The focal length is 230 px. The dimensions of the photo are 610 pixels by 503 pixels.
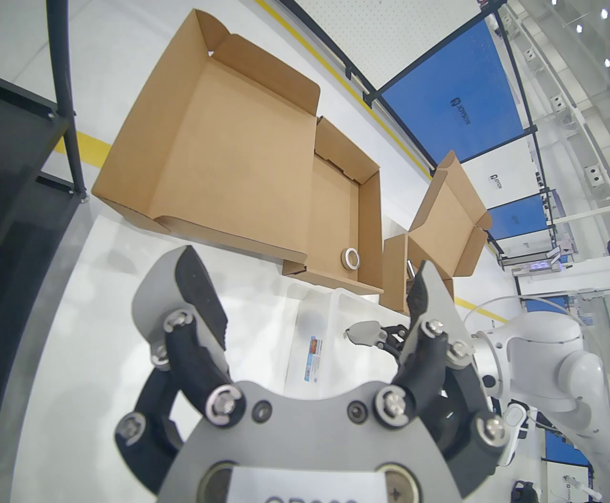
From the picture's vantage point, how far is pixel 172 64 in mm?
266

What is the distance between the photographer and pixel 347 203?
565 mm

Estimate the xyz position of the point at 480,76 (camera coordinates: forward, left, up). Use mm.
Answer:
(1834, -1491, 1530)

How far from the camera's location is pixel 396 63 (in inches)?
73.64

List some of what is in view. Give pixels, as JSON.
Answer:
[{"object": "ring", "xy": [351, 257]}]

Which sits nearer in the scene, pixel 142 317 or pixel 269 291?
pixel 142 317

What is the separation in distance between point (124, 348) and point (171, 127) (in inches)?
10.66

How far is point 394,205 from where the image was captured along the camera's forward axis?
2.116 meters

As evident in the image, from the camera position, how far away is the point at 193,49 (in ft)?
0.988

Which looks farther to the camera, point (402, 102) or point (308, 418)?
point (402, 102)

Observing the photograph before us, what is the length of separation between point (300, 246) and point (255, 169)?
135mm

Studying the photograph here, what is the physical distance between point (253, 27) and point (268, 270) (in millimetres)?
1813

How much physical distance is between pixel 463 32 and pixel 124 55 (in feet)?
7.292

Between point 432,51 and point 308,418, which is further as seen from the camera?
point 432,51

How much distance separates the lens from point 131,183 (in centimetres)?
23.1

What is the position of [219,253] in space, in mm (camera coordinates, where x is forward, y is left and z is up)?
(333, 130, -1)

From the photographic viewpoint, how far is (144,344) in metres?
0.253

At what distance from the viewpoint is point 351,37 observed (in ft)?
5.673
